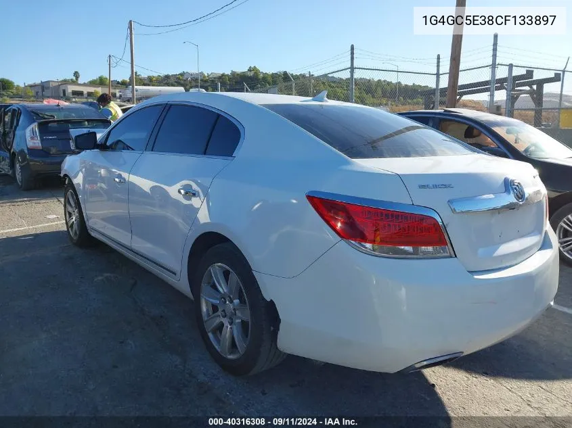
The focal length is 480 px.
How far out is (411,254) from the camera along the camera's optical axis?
2125 mm

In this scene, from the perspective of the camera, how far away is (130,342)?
10.7ft

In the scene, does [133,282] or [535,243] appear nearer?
[535,243]

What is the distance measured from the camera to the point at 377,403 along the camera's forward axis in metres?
2.67

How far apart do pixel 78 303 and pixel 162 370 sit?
1320mm

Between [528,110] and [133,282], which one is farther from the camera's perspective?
[528,110]

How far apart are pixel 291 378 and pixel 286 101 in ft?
5.89

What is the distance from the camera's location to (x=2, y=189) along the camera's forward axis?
941 cm

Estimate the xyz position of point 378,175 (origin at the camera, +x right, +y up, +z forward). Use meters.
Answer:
(0.42, 0.18, 2.22)

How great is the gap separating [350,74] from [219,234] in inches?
381

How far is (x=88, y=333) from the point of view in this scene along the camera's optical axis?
3381 mm

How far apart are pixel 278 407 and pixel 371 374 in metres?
0.68

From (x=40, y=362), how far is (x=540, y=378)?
309 centimetres

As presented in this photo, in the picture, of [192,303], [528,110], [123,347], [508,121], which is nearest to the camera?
[123,347]

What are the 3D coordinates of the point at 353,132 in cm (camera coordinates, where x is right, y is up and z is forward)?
(40, 48, 286)

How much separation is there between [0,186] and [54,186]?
119 centimetres

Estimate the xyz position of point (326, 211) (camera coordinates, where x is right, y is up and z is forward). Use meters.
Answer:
(0.19, 0.01, 2.21)

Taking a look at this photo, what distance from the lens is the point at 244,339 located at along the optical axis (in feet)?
9.02

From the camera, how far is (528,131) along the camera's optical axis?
19.6 feet

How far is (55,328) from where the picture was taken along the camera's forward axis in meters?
3.46

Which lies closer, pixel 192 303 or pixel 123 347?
pixel 123 347

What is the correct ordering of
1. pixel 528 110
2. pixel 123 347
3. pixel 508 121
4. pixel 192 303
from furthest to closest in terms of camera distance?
pixel 528 110
pixel 508 121
pixel 192 303
pixel 123 347

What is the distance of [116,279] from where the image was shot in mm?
4402
